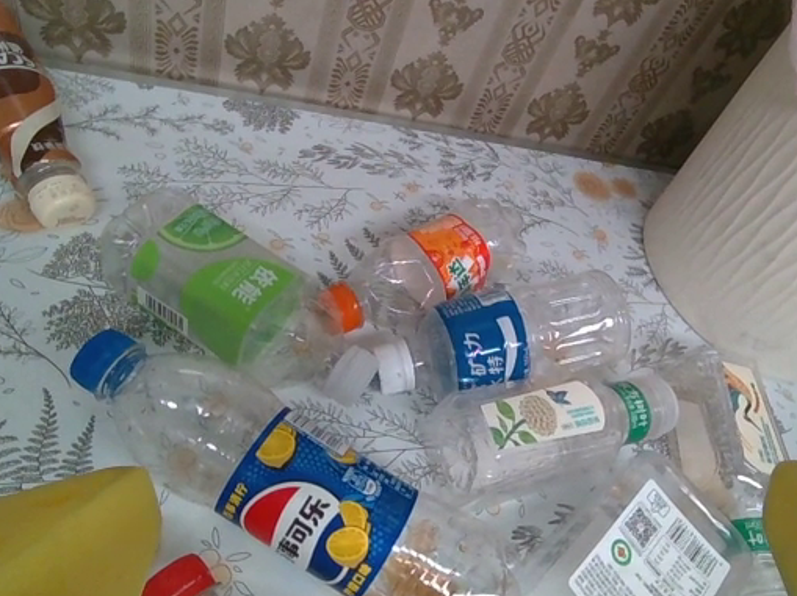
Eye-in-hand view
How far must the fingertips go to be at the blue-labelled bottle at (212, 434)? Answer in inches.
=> 8.3
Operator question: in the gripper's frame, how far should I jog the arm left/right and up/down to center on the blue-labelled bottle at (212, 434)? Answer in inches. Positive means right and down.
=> -4.2, 4.4
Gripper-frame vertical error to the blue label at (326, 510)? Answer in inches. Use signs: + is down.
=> 5.4
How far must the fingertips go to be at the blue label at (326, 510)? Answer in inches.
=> 7.6
